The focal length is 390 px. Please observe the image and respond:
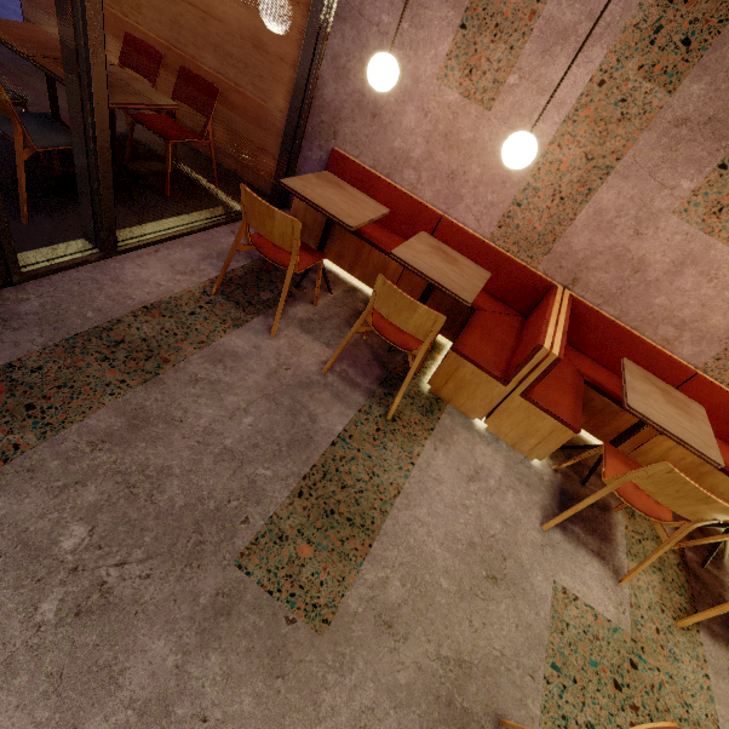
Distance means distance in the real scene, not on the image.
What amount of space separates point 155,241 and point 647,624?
162 inches

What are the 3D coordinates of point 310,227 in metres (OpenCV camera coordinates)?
(-0.50, -1.27, 3.60)

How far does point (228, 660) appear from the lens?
1.46 m

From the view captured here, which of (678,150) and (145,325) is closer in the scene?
(145,325)

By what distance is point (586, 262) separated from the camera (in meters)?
3.15

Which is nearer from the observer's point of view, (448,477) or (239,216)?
(448,477)

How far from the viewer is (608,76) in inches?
102

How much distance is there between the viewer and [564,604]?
84.5 inches

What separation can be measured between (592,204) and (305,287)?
2331 millimetres

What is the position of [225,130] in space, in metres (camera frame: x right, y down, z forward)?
(-1.46, -2.46, 4.09)

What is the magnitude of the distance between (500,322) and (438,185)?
4.31ft

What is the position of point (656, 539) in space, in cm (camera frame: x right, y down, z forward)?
(211, 126, 278)

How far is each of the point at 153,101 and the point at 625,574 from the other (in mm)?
4598

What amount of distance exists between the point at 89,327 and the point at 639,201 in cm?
376

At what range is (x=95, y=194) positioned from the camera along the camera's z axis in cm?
237

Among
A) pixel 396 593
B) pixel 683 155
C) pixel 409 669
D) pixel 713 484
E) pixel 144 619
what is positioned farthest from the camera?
pixel 713 484

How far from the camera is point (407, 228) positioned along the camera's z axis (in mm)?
3606

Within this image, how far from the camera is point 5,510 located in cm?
152

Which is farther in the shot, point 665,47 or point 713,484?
point 713,484

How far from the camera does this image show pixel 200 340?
248cm

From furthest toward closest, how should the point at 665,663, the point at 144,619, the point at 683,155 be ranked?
the point at 683,155, the point at 665,663, the point at 144,619

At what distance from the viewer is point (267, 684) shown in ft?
4.75

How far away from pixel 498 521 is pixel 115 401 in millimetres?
2274
